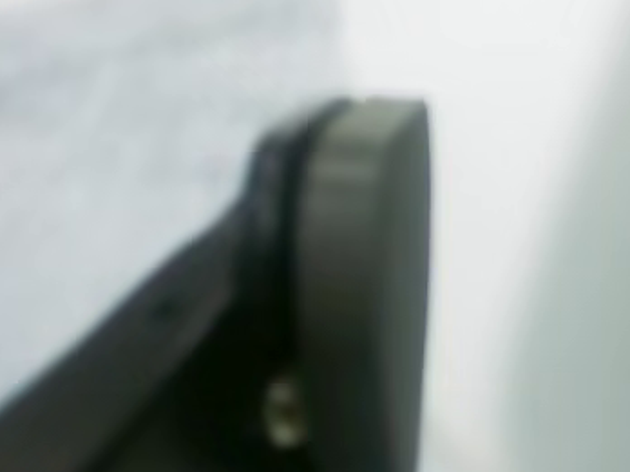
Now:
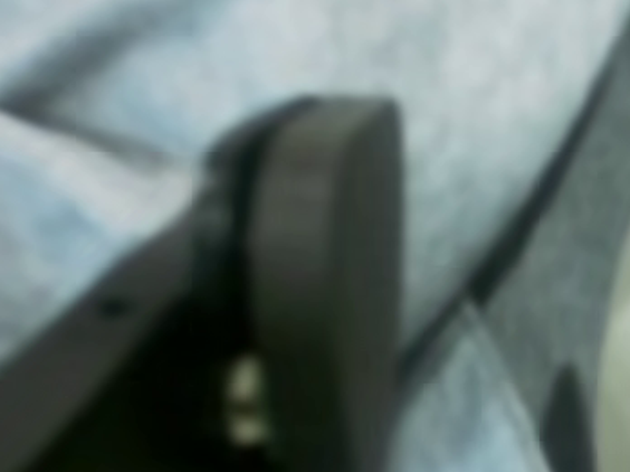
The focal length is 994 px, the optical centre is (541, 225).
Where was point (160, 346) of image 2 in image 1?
on the gripper
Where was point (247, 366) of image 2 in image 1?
on the gripper
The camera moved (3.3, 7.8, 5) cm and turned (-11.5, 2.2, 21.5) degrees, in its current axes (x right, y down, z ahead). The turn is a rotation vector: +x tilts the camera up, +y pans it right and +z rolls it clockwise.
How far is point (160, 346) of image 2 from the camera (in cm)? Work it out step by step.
In image 1: it moves with the camera, so can't triangulate
Depth ≈ 8.0 cm
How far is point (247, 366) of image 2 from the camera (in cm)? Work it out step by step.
In image 1: it moves with the camera, so can't triangulate
Depth ≈ 9.1 cm
